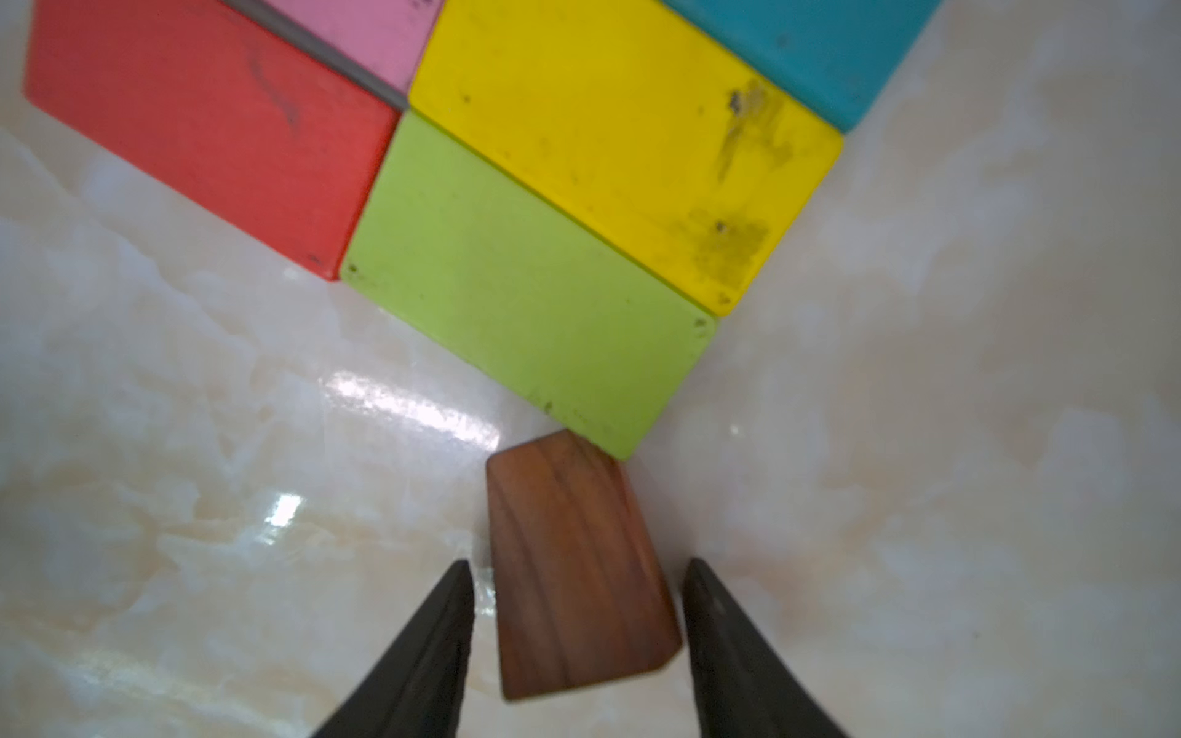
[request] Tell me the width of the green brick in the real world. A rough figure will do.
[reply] 3 centimeters
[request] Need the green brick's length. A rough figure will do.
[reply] 6 centimeters
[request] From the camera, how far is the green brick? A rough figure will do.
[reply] 7 centimeters
